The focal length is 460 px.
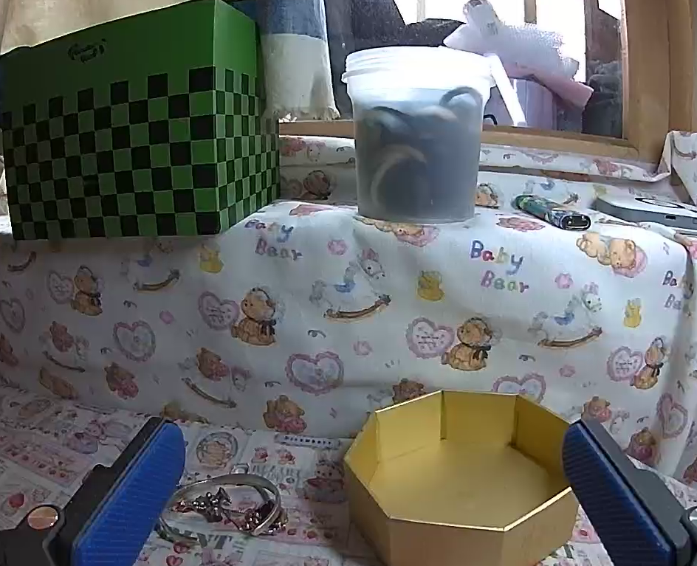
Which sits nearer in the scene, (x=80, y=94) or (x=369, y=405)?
(x=80, y=94)

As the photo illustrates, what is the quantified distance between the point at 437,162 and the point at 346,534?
21.3 cm

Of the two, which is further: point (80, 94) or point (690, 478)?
point (690, 478)

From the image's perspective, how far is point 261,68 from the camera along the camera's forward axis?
10.86 inches

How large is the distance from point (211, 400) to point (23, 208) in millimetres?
192

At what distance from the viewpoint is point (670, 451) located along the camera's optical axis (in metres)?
0.242

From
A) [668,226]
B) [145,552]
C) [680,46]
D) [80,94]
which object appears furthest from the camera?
[680,46]

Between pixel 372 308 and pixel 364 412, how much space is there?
73 mm

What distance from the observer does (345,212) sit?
28.4cm

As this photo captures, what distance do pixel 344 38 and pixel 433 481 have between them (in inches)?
21.27

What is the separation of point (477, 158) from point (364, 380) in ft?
0.513

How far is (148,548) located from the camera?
189 mm

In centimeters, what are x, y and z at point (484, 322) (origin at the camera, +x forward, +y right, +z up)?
(25.9, 8.0, -2.3)

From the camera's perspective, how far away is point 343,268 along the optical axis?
0.262 meters

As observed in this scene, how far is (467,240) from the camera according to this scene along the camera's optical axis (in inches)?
9.68

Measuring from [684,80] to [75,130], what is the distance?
1.623ft

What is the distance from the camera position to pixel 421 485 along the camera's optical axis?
0.793 feet

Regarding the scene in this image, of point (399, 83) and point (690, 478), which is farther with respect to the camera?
point (690, 478)

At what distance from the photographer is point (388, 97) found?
0.245m

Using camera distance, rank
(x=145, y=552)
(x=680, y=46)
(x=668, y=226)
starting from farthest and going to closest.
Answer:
(x=680, y=46)
(x=668, y=226)
(x=145, y=552)

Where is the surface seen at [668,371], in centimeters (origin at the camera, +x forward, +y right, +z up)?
(25.2, 22.0, -6.1)

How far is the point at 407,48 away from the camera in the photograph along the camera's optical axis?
0.749 feet

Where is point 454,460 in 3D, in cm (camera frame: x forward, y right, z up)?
(26.1, 6.5, -11.1)
